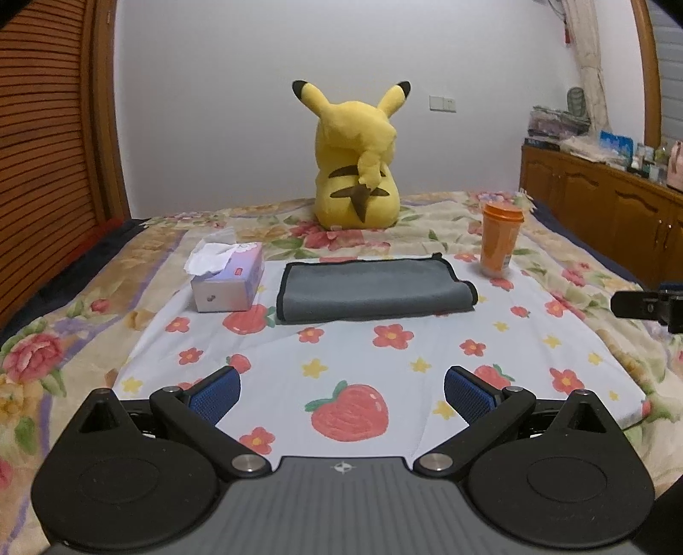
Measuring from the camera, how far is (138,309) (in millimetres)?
490

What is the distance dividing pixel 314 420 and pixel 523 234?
0.820 metres

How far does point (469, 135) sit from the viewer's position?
1.644 meters

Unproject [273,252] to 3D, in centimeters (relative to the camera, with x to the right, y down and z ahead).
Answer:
(-16.4, -9.9, 72.1)

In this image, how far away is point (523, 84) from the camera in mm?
1460

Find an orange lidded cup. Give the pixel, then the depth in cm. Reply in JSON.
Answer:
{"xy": [500, 239], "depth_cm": 51.6}

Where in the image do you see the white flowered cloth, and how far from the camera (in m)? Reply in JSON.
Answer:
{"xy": [363, 363], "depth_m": 0.365}

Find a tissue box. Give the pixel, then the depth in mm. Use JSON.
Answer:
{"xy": [226, 278], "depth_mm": 442}

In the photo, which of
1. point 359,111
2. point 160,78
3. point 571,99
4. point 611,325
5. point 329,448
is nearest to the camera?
point 329,448

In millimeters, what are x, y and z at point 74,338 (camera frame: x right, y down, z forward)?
(-433, 69, 368)

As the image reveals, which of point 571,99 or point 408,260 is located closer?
point 408,260

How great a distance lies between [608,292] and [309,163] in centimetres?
156.2

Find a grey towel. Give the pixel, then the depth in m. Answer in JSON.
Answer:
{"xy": [372, 290], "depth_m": 0.483}

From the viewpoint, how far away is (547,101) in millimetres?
1505

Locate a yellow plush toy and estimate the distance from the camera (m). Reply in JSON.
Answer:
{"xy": [357, 171], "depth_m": 0.768}

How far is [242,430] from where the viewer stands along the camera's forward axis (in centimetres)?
28.0

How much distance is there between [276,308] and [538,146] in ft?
6.266

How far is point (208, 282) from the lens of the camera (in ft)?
1.442

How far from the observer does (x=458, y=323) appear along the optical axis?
0.432m

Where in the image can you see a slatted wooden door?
(47,150)

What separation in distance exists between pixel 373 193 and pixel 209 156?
1.271 m

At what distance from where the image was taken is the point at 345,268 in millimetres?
567

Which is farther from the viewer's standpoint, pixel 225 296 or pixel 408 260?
pixel 408 260
